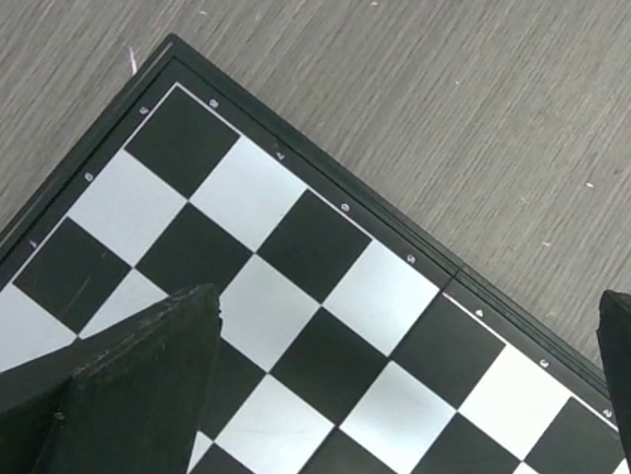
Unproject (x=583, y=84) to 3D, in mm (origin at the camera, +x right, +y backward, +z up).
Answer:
(126, -289, 72)

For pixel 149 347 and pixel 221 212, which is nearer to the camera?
pixel 149 347

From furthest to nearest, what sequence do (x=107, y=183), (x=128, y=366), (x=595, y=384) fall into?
1. (x=107, y=183)
2. (x=595, y=384)
3. (x=128, y=366)

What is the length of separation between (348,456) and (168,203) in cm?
13.0

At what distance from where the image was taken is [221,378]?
0.918 feet

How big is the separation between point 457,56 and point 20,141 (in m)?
0.202

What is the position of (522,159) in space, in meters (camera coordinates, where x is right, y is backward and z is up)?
(0.096, -0.291, 0.036)

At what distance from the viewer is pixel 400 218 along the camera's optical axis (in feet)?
0.903

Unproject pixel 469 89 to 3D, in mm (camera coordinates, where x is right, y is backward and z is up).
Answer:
(72, -294, 69)

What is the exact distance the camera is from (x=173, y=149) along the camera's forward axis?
0.284 meters

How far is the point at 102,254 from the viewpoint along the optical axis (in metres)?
0.286

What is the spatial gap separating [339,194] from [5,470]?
0.682 feet

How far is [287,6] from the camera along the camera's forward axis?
0.993 ft

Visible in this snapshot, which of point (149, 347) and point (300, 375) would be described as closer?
point (149, 347)

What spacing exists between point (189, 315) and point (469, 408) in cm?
17.0

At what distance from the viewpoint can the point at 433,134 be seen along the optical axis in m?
0.295

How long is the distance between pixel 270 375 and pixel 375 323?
49mm

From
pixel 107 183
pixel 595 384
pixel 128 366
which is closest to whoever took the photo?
pixel 128 366

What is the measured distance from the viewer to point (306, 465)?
27.5 centimetres

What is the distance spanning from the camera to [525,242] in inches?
11.40

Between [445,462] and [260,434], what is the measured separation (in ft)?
0.258

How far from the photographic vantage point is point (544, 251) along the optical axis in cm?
28.9
